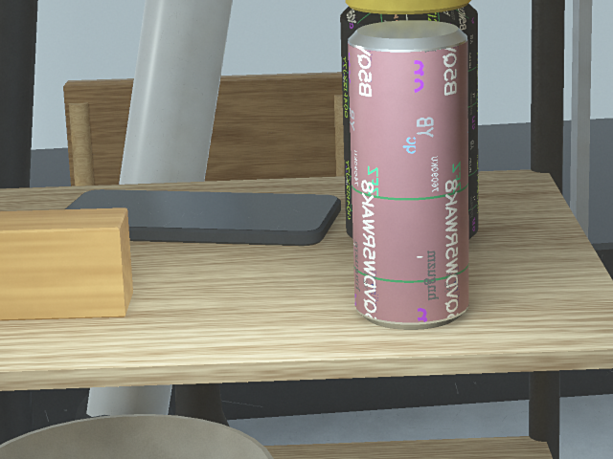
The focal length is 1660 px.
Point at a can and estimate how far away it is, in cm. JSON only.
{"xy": [410, 172], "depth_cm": 72.8}
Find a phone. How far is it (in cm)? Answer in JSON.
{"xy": [219, 216], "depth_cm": 90.8}
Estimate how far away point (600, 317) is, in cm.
76.0
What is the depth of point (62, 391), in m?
1.540
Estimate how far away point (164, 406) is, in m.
1.226
